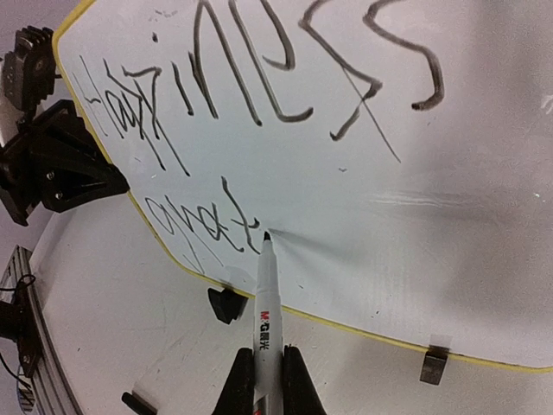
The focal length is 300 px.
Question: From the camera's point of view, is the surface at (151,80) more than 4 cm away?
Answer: yep

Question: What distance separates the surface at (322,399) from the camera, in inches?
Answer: 6.9 in

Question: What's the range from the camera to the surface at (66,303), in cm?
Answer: 35.6 cm

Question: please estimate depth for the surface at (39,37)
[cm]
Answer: 12.2 cm

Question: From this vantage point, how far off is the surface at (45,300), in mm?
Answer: 391 mm

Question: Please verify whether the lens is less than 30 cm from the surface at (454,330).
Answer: yep

